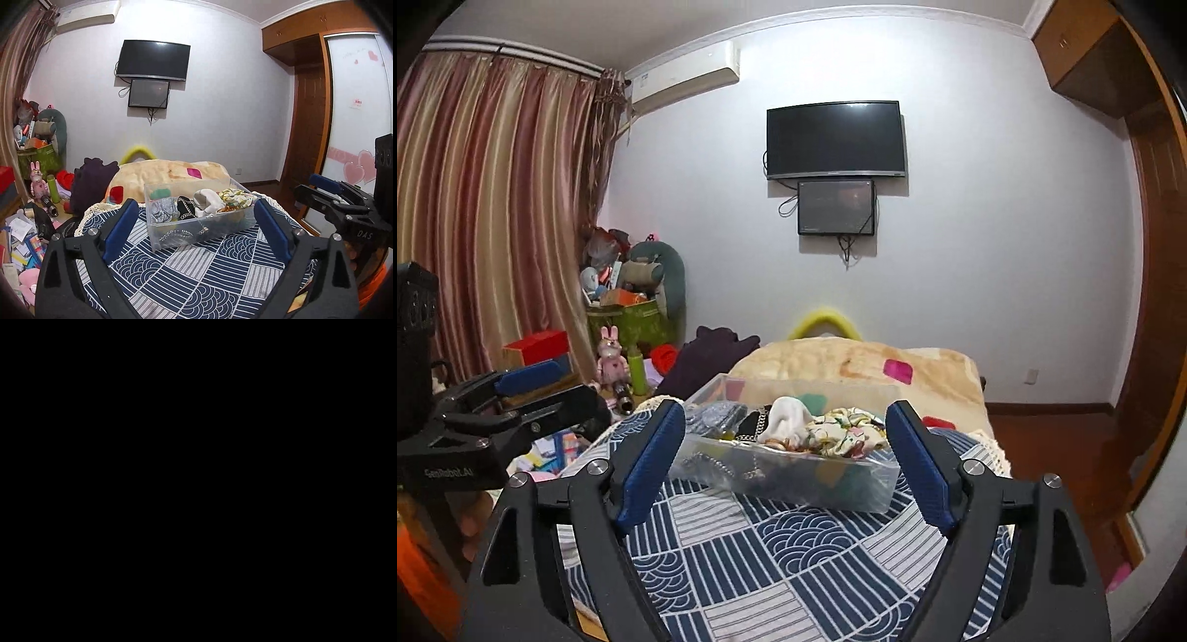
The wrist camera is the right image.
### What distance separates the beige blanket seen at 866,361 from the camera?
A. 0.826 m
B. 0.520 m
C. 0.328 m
A.

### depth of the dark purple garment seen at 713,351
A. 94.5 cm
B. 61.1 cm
A.

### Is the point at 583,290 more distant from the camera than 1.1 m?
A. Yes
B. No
A.

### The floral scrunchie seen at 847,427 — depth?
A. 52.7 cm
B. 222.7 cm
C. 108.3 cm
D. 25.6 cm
D.

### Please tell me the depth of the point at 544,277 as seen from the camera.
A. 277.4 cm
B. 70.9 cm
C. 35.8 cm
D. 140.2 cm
D.

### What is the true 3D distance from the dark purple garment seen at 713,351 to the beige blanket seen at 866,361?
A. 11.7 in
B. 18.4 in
B.

